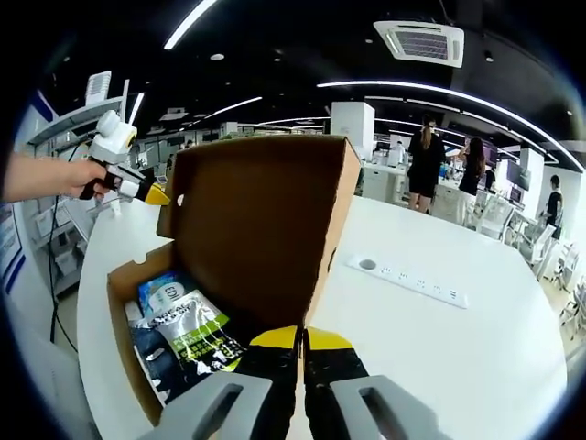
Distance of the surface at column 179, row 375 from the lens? Roughly 5 in.
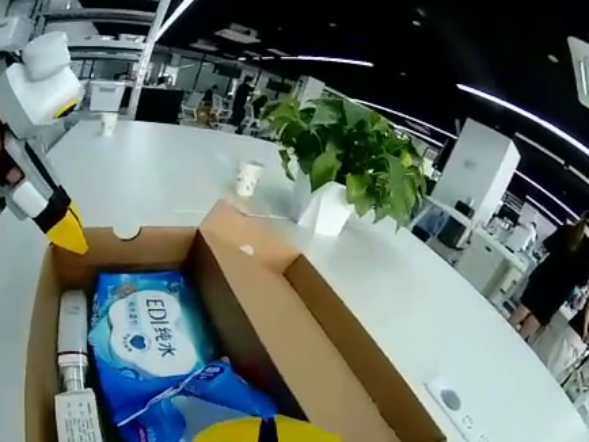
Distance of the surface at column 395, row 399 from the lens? Roughly 9 in.
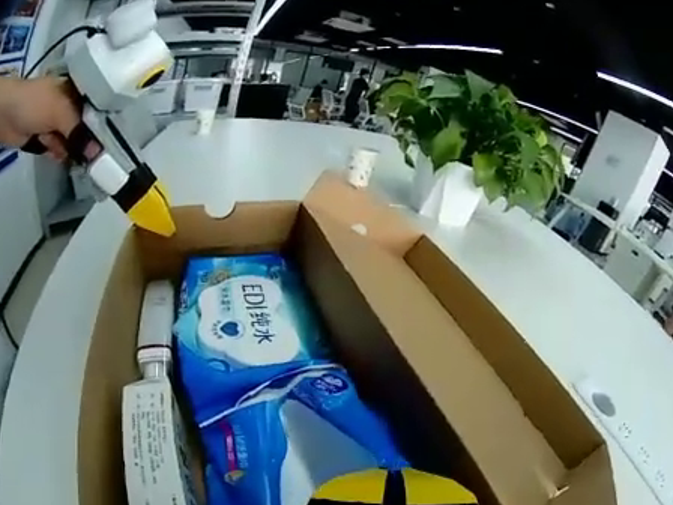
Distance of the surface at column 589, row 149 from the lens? Roughly 164 in.
